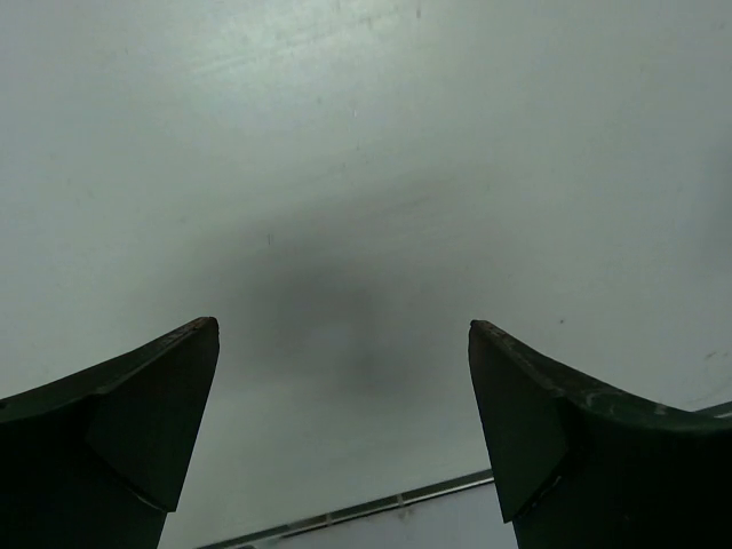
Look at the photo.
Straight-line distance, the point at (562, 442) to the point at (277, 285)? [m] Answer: 0.202m
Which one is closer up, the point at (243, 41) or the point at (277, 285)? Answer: the point at (243, 41)
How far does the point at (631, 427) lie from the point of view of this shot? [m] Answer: 0.061m
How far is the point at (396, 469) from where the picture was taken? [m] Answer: 0.314m
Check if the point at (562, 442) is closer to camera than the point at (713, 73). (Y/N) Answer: Y
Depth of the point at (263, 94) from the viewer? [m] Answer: 0.229m
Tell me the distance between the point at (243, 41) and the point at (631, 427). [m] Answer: 0.231m
